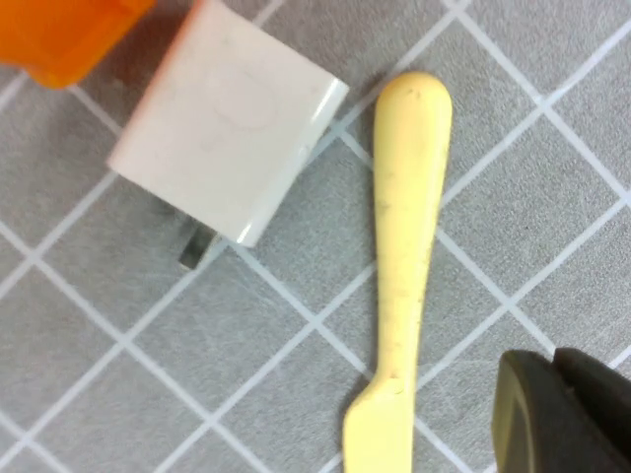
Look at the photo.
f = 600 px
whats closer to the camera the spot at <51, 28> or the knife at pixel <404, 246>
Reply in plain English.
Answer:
Between the knife at pixel <404, 246> and the spot at <51, 28>, the nearer to the camera turns out to be the spot at <51, 28>.
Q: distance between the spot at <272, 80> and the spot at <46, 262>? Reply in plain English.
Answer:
In the real scene, the spot at <272, 80> and the spot at <46, 262> are separated by 9.4 centimeters, point to point.
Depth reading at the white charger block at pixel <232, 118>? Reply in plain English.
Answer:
The distance between the lens and the white charger block at pixel <232, 118> is 15.3 centimeters.
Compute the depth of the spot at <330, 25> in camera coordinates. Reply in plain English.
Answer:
Relative to the camera, the spot at <330, 25> sits at a depth of 17.6 centimeters.
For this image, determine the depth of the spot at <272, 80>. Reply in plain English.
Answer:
As far as I can tell, the spot at <272, 80> is 15.2 centimeters from the camera.
